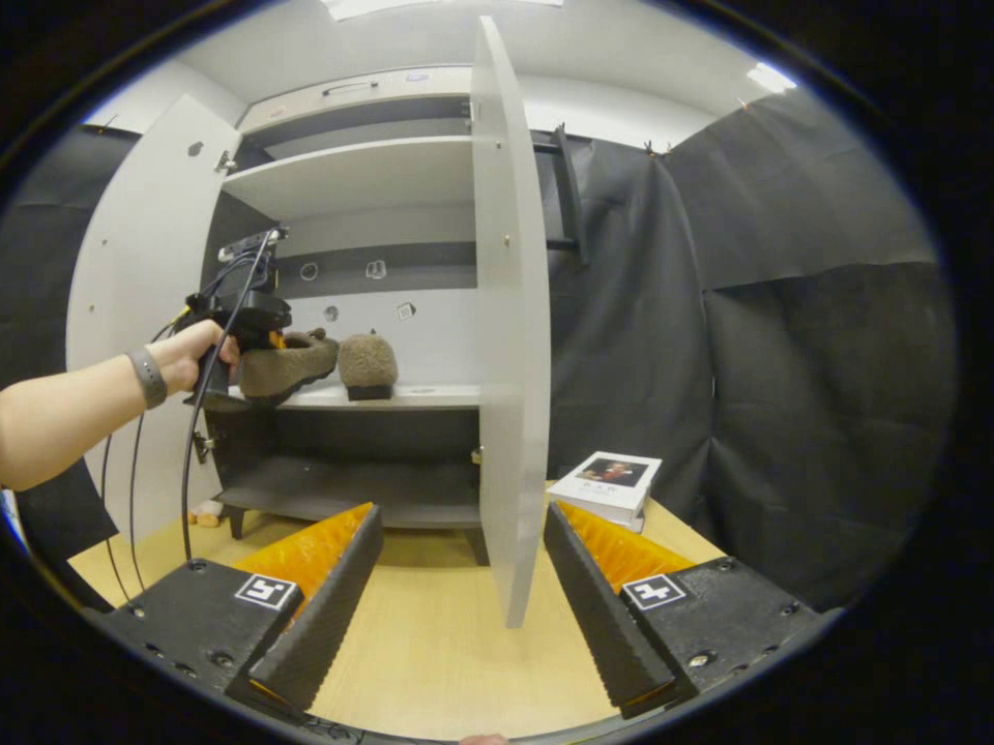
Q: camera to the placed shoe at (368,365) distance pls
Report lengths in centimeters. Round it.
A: Approx. 36 centimeters
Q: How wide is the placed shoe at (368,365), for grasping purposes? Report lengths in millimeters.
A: Approx. 68 millimeters
